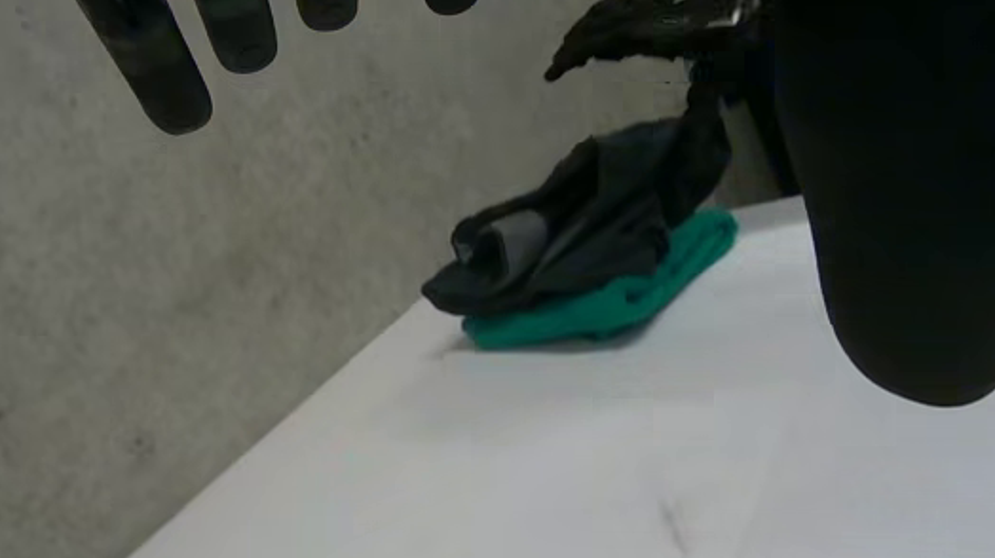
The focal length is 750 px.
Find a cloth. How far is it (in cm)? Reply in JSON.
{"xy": [629, 302], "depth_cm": 56.0}
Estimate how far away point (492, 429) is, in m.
0.550
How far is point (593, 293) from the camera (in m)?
0.563
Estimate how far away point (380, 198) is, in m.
0.940
